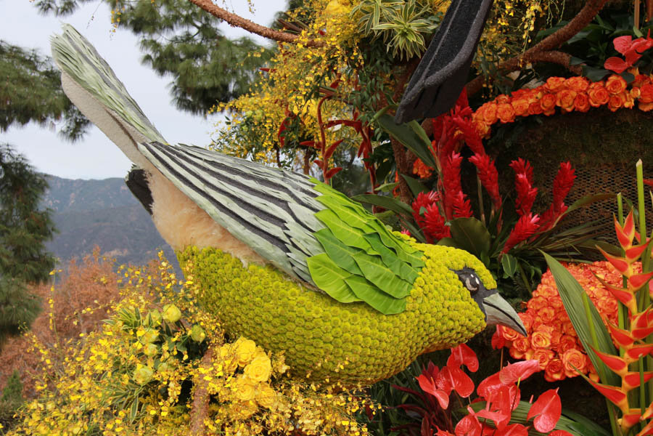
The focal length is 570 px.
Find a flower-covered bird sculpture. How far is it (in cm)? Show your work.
Pixel: (288, 247)
Opposite edges: (52, 51), (524, 330)
Apparent span = √((524 - 52)² + (330 - 51)²) = 548 px
Real span ≈ 133.0 cm
Depth = focal length × real span / apparent span = 570 × 133.0 / 548 = 138.3 cm
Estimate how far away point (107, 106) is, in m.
1.362
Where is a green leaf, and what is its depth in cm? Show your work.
Pixel: (580, 318)
Opposite edges: (543, 251), (618, 385)
Apparent span = √((618 - 543)² + (385 - 251)²) = 154 px
Real span ≈ 45.1 cm
Depth = focal length × real span / apparent span = 570 × 45.1 / 154 = 166.9 cm
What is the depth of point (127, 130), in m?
1.391
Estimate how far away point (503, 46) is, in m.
2.290
